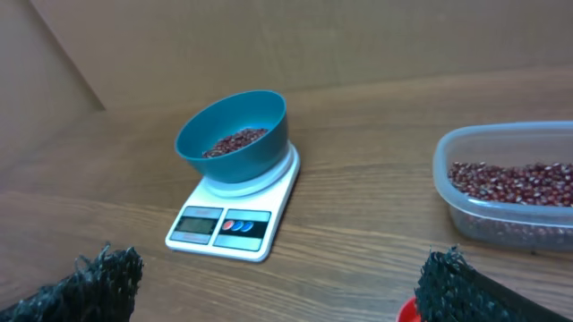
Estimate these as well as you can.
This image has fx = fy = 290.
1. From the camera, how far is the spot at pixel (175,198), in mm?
488
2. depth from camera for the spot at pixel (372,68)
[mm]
591
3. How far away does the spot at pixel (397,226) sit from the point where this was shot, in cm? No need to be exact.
33
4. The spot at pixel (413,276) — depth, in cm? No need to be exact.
28
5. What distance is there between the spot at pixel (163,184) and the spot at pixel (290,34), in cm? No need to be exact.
39
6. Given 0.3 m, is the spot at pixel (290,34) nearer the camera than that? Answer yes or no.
No.
